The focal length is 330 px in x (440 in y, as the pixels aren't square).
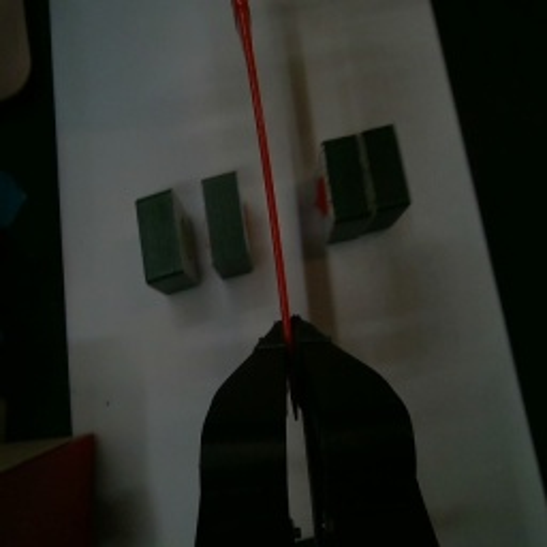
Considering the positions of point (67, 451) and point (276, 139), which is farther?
point (276, 139)

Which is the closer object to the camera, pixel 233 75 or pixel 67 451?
pixel 67 451

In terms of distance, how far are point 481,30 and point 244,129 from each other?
0.16m

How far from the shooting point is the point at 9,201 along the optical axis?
201 millimetres

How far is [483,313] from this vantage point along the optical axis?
18.9 centimetres

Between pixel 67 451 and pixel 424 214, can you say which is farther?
pixel 424 214

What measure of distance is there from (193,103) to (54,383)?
150mm

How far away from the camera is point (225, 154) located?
203 mm

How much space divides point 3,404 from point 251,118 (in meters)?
0.19

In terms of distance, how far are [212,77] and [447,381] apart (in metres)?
0.20

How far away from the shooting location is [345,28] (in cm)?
21.2

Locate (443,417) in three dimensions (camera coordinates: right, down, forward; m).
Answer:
(0.094, 0.058, 0.182)

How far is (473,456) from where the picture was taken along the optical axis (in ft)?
0.59

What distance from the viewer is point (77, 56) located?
0.699ft

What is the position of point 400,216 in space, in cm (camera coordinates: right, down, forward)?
(7.6, -2.8, 19.6)

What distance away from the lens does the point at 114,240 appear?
0.20 meters

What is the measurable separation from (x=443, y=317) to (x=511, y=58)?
0.440ft

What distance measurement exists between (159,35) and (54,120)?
7.9 centimetres

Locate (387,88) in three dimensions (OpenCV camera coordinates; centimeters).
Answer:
(7.2, -9.0, 20.6)

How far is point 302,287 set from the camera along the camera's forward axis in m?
0.19

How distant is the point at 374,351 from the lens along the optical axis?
187 millimetres
